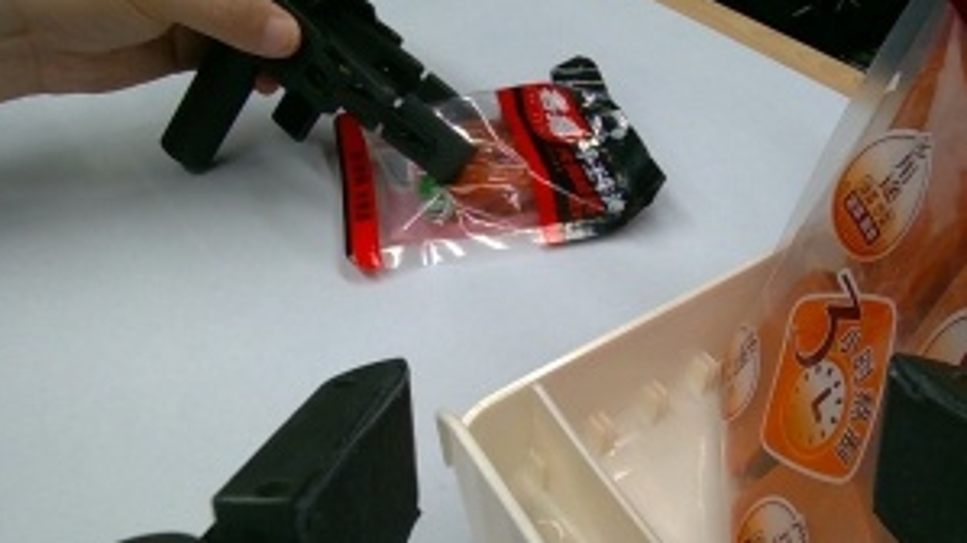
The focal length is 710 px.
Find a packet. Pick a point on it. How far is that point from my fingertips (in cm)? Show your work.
Where the fingertips would meet: pixel (643, 393), depth ≈ 11.2 cm
Packet: pixel (561, 176), depth ≈ 35.0 cm
Ahead = object depth − fingertip depth = 35.0 − 11.2 = 23.8 cm
Right of the fingertips ≈ -2.2 cm
Down from the fingertips ≈ -9.4 cm
Distance = √(ahead² + right² + down²) = √(23.8² + (-2.2)² + (-9.4)²) = 25.7 cm
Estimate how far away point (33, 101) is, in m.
0.386
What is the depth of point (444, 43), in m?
0.457
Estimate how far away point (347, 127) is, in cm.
36.0
